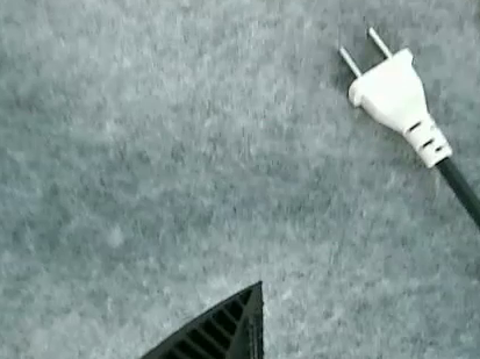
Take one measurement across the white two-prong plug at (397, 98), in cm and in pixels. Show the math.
Real size ≈ 1.9 cm
Opposite edges: (368, 111), (422, 88)
Size in the image = √((422 − 368)² + (111 − 88)²) = 59 px
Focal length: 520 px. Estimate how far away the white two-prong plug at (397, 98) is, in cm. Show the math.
Distance = focal length × real size ÷ size in the image = 520 × 1.9 ÷ 59 = 16.7 cm
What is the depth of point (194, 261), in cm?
18.0
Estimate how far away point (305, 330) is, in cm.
17.9
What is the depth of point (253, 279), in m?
0.180
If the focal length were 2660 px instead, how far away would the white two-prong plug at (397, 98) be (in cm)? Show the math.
Distance = focal length × real size ÷ size in the image = 2660 × 1.9 ÷ 59 = 85.7 cm
